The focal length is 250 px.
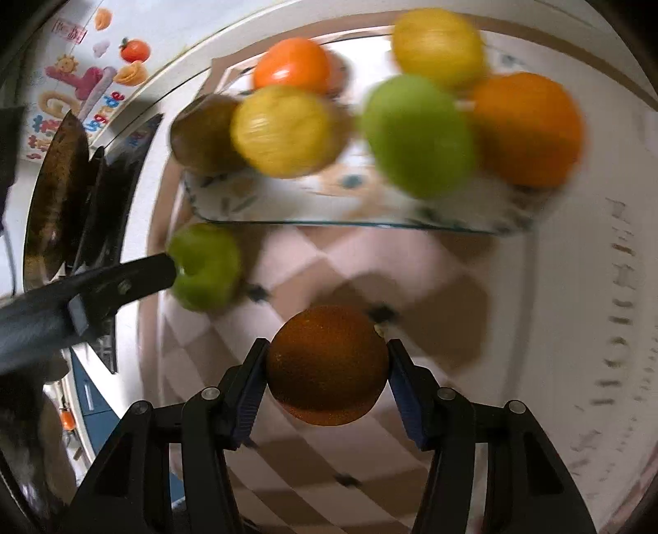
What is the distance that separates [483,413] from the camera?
2.44 inches

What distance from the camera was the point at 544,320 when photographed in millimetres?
99

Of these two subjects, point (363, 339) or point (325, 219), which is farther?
point (325, 219)

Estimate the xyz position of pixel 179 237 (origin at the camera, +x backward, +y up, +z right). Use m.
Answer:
(-0.135, 0.025, -0.090)

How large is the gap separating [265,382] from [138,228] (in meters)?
0.268

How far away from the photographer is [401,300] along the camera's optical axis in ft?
0.430

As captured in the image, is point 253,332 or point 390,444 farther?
point 253,332

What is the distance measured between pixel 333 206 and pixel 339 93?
0.316 ft

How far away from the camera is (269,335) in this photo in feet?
0.522

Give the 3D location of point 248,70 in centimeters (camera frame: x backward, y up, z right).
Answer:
(-20.1, 23.2, -8.7)

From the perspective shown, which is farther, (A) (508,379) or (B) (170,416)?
(A) (508,379)

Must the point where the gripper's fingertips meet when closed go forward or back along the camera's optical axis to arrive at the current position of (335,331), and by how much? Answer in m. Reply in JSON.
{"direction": "back", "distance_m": 0.038}

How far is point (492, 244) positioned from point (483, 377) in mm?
72

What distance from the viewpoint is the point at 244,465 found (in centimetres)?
16.0

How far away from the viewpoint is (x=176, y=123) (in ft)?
0.402

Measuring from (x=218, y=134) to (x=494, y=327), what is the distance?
19.1 cm

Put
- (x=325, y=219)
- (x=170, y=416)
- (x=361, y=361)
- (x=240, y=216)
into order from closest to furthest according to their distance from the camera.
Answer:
(x=170, y=416)
(x=361, y=361)
(x=325, y=219)
(x=240, y=216)

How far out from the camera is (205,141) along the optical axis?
0.125 m

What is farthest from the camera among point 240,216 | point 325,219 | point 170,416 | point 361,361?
point 240,216

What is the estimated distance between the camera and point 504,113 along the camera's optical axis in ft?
0.221

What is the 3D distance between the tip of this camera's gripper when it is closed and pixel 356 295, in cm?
3.3

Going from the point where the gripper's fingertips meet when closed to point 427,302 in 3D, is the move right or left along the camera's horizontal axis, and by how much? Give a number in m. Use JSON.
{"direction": "right", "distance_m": 0.051}

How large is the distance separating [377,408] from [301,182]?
0.468 feet

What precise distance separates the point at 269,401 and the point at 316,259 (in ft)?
0.330

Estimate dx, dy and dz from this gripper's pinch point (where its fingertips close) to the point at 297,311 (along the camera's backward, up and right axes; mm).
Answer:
(-24, 17, -19)

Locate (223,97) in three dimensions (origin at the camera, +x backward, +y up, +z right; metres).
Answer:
(-0.125, 0.120, -0.068)

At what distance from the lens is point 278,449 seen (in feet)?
0.494
